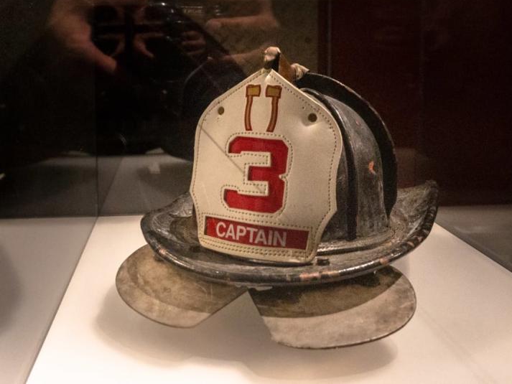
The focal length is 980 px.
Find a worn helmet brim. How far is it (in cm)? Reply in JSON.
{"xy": [322, 269], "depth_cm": 78.3}
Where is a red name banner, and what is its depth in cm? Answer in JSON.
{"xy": [256, 234], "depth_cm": 80.4}
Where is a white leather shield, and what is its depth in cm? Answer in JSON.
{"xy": [266, 171], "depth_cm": 80.6}
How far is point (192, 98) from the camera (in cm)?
116.2
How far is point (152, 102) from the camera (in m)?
1.175
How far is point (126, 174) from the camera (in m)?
1.208
